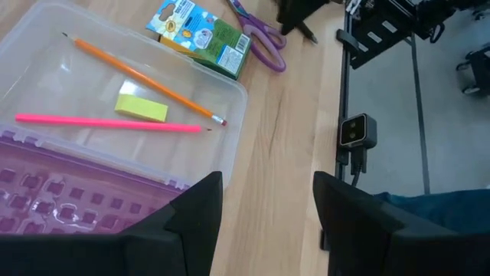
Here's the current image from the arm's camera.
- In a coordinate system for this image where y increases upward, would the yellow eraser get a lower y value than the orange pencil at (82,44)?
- yes
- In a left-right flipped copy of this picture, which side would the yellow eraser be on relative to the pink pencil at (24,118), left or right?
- left
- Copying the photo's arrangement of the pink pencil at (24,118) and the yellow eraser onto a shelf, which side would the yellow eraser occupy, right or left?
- right
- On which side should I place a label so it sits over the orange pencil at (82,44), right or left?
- left
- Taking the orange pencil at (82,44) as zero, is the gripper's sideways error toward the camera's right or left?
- right
